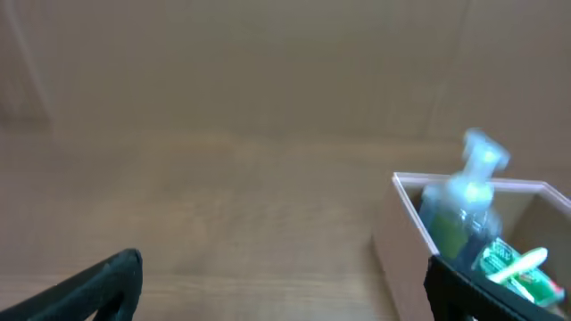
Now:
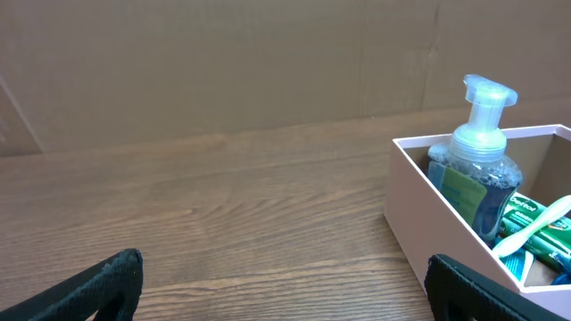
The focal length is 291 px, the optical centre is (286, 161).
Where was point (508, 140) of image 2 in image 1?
[495, 193]
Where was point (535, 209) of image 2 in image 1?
[510, 257]
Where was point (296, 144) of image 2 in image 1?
[301, 154]
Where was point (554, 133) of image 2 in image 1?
[536, 193]
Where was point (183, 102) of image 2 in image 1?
[199, 97]
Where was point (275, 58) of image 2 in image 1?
[293, 69]
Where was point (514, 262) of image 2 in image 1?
hidden
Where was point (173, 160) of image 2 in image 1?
[182, 152]
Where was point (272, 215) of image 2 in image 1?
[270, 222]
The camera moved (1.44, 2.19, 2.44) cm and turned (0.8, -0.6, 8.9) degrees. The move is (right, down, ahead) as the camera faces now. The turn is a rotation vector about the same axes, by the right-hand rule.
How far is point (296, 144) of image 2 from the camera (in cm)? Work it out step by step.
Same point in image 1: (301, 154)
Lens distortion: small
Corrected for the turn = (301, 154) rotated by (-0.8, 0.6, -8.9) degrees = (303, 156)
Parallax in y = 156 - 144 = 12 px
Pixels from centre = 156 - 161 = -5 px
Depth = (focal length × move down - pixels from centre × move ahead) / parallax = (291 × 2.19 - (-5) × 2.44) / 12 = (637.29 - (-12.2)) / 12 = 649.49 / 12 = 54.1 cm
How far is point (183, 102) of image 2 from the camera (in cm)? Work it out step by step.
Same point in image 1: (199, 97)
Lens distortion: small
Corrected for the turn = (199, 97) rotated by (-0.8, 0.6, -8.9) degrees = (194, 115)
Parallax in y = 115 - 102 = 13 px
Pixels from centre = 115 - 161 = -46 px
Depth = (focal length × move down - pixels from centre × move ahead) / parallax = (291 × 2.19 - (-46) × 2.44) / 13 = (637.29 - (-112.24)) / 13 = 749.53 / 13 = 57.7 cm
